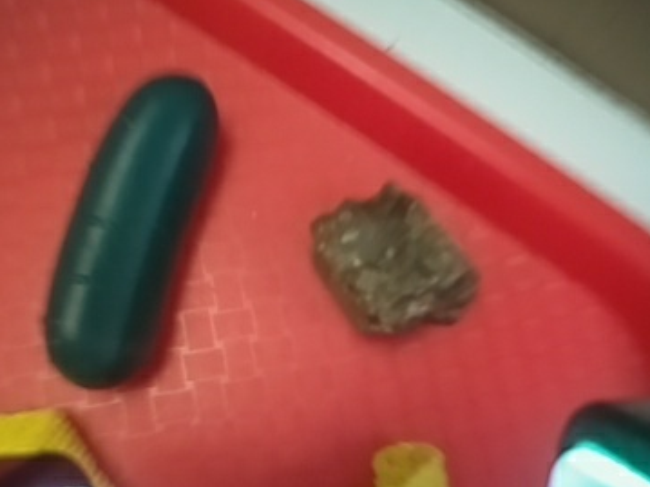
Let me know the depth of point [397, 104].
about 14.4 centimeters

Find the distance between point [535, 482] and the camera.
about 14.1 centimeters

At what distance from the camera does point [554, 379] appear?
about 14.8 centimeters

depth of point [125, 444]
about 13.3 centimeters

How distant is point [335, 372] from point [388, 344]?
about 1.5 centimeters

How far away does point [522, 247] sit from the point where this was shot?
about 15.5 centimeters

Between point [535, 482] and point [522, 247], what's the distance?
about 5.9 centimeters

